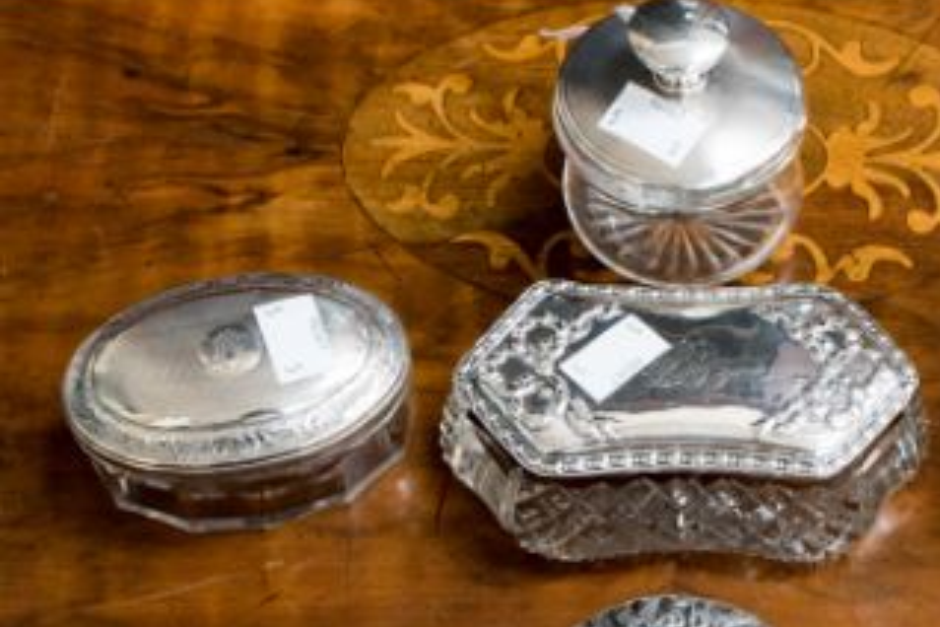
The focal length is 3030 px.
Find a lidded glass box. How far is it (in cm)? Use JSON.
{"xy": [684, 418], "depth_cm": 81.1}
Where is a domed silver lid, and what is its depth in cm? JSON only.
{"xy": [235, 374], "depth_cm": 82.0}
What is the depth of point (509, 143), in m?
0.92
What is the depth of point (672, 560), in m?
0.82
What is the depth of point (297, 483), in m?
0.83
